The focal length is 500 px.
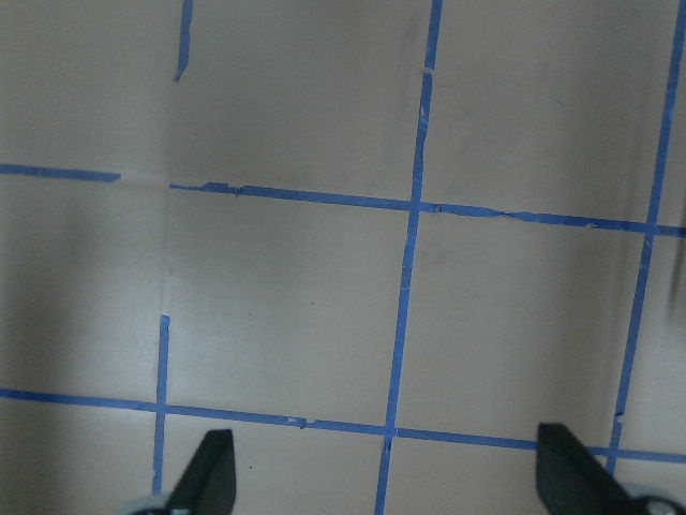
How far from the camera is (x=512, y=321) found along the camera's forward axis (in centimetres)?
51.5

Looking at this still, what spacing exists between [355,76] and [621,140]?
270mm

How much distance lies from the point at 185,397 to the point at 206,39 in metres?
0.369

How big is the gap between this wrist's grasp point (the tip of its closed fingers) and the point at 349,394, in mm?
379

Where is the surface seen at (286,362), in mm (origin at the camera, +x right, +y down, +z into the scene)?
(-62, 110, 526)

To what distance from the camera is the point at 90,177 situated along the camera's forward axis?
20.08 inches

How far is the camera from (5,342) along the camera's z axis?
0.532m

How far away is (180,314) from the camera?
0.524 metres

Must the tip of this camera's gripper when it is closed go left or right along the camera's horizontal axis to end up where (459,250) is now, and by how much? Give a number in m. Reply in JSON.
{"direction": "right", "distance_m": 0.104}

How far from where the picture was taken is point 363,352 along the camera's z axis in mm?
523

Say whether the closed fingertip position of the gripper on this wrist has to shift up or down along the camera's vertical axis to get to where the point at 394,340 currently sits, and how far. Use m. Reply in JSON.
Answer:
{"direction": "down", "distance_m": 0.029}

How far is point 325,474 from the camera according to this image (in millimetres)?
539

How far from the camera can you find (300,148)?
0.501 meters

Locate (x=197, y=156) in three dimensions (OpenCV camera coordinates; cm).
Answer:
(-14.9, -10.3, 50.5)

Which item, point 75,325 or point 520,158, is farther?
point 75,325

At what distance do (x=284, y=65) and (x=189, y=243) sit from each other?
0.665ft

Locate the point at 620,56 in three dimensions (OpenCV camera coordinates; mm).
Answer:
(267, -196, 483)

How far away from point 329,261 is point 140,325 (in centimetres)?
21.1

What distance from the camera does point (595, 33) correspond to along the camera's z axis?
481 millimetres

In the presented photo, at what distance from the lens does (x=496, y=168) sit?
498mm

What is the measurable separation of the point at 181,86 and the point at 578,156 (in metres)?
0.401

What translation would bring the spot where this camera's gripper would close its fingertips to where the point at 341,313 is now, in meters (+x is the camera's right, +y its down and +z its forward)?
(-0.016, 0.001, 0.359)

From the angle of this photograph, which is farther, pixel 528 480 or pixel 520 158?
pixel 528 480

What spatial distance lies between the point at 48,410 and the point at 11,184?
24.5cm
